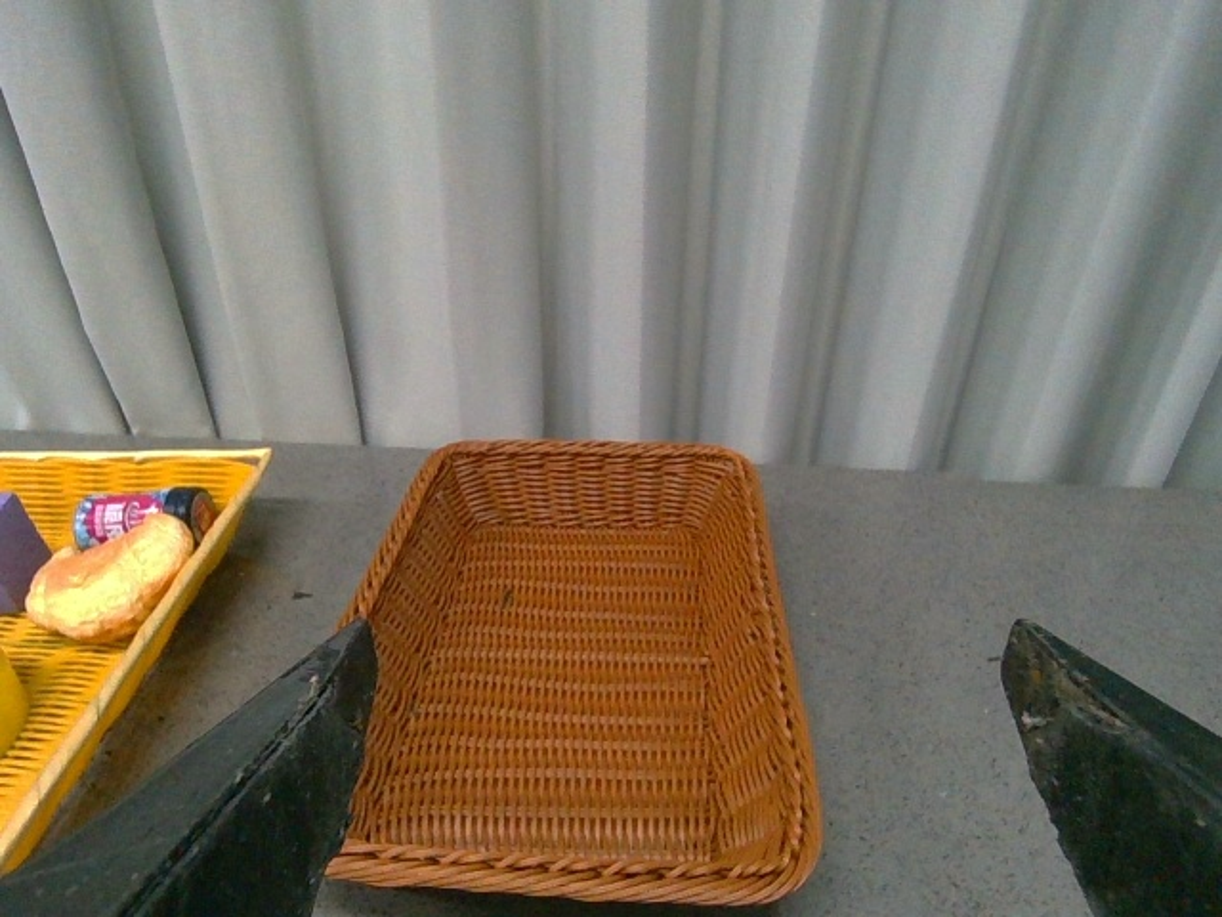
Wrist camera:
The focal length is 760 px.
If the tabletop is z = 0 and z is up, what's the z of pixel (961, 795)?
Approximately 0.0 centimetres
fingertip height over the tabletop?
Approximately 27.7 centimetres
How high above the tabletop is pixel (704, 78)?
Approximately 31.9 centimetres
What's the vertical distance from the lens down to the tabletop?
Approximately 34.7 centimetres
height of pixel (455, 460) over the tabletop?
Approximately 6.2 centimetres
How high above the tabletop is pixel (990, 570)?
Approximately 0.0 centimetres
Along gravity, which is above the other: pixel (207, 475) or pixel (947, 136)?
Pixel (947, 136)
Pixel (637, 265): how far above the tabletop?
Approximately 18.4 centimetres
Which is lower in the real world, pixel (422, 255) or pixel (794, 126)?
Pixel (422, 255)
